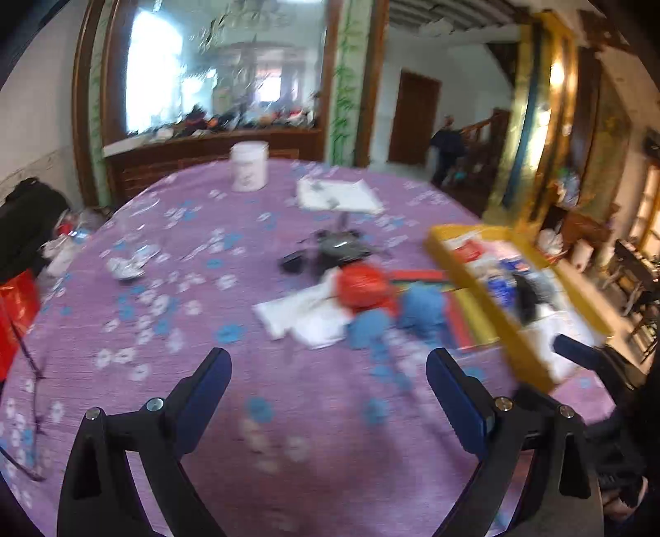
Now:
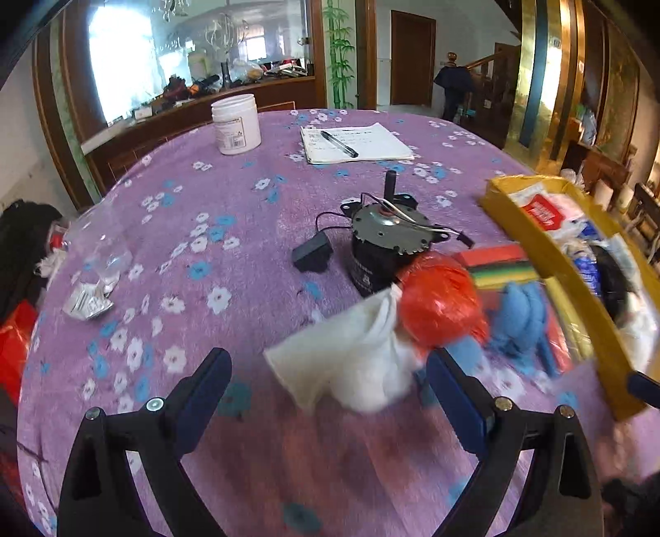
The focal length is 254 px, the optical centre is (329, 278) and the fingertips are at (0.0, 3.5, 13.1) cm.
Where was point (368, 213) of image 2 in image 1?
[329, 238]
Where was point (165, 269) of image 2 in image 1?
[189, 258]
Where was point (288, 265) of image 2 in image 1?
[275, 267]
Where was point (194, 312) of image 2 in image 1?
[209, 285]
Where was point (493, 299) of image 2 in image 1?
[402, 292]
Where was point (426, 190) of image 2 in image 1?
[382, 234]
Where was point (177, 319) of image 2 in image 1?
[197, 287]
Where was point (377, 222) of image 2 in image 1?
[333, 244]
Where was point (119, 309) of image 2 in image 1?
[147, 278]
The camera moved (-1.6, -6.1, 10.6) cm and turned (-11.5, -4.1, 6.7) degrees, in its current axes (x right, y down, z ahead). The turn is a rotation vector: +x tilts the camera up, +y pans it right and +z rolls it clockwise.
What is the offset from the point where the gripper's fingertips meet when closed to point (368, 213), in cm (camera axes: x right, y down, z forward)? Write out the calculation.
In image 1: (329, 238)
Lens distortion: small
With the camera's turn undone = (329, 238) rotated by (11.5, 4.1, -6.7) degrees = (340, 182)
Disparity in y = 182 - 213 = -31 px
Pixels from centre = 182 - 278 = -96 px
Depth = (focal length * move down - pixels from centre * move ahead) / disparity = (254 * (-6.1) - (-96) * 10.6) / (-31) = (-1549.4 - (-1017.6)) / (-31) = -531.8 / (-31) = 17.2 cm
Right of the camera ≈ 2.8 cm
Down from the camera ≈ -4.5 cm
Offset = (right, down, depth) - fingertips = (2.8, -4.5, 17.2) - (0.0, 3.5, 13.1) = (2.8, -8.0, 4.1) cm
Would the fingertips close on that exact spot? no
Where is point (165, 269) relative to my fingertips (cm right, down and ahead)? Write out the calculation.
In image 1: (189, 258)
Lens distortion: significant, but it mostly cancels in the depth
With the camera's turn undone = (189, 258) rotated by (11.5, 4.1, -6.7) degrees = (204, 223)
Disparity in y = 223 - 269 = -46 px
Pixels from centre = 223 - 278 = -55 px
Depth = (focal length * move down - pixels from centre * move ahead) / disparity = (254 * (-6.1) - (-55) * 10.6) / (-46) = (-1549.4 - (-583)) / (-46) = -966.4 / (-46) = 21.0 cm
Right of the camera ≈ -15.9 cm
Down from the camera ≈ -0.9 cm
Offset = (right, down, depth) - fingertips = (-15.9, -0.9, 21.0) - (0.0, 3.5, 13.1) = (-15.9, -4.4, 7.9) cm
Would the fingertips close on that exact spot? no
